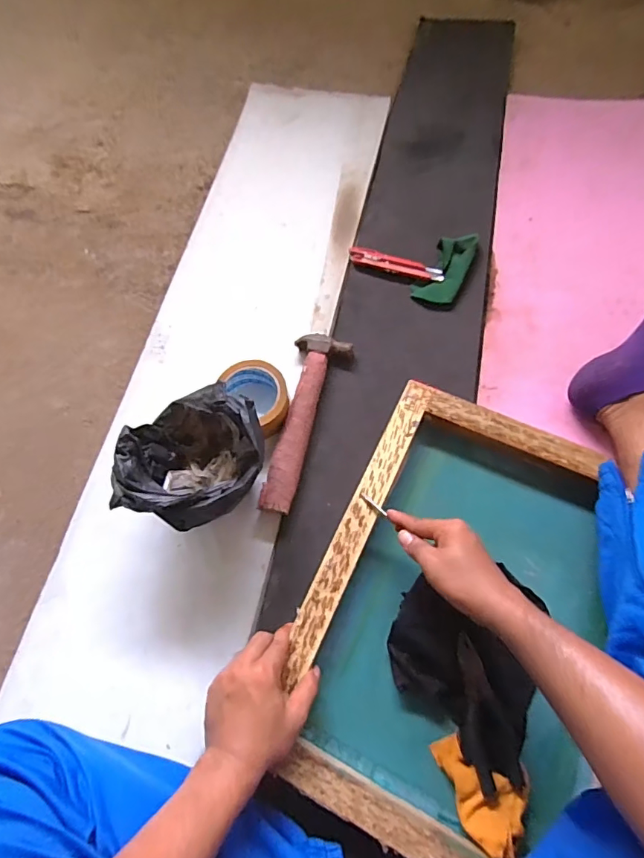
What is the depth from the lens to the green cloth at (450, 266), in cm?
75.3
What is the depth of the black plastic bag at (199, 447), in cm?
57.4
